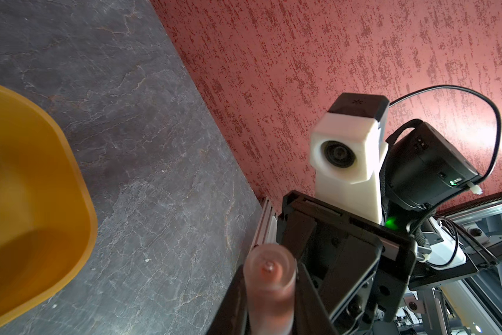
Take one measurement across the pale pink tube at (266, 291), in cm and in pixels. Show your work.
Actual size ≈ 1.7 cm
Endpoints: (246, 291), (294, 291)
Size in the image = 294 - 246 = 48 px
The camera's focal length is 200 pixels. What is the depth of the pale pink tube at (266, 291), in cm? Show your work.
Depth = focal length · actual size / size in the image = 200 · 1.7 / 48 = 7.1 cm
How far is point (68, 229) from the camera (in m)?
0.189
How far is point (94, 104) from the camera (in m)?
0.290
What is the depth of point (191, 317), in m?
0.305
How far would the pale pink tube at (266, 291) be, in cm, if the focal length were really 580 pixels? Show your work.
Depth = focal length · actual size / size in the image = 580 · 1.7 / 48 = 20.5 cm
